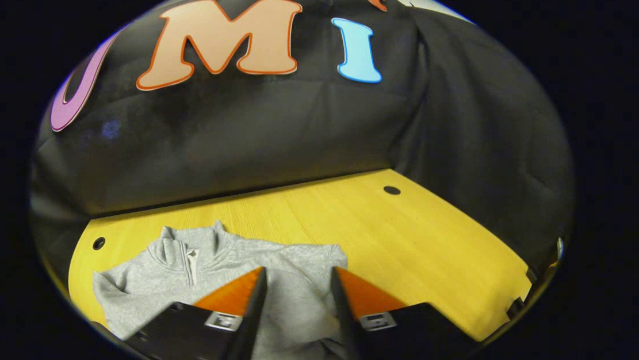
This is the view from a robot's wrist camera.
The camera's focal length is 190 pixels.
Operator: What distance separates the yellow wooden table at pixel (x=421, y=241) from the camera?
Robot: 35.0 cm
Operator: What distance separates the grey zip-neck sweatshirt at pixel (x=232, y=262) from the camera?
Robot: 24.1 cm
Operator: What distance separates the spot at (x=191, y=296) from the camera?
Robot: 15.4 cm
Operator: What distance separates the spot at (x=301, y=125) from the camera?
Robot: 42.7 cm
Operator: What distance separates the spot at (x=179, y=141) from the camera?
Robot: 29.9 cm
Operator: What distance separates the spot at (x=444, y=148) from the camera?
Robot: 62.0 cm
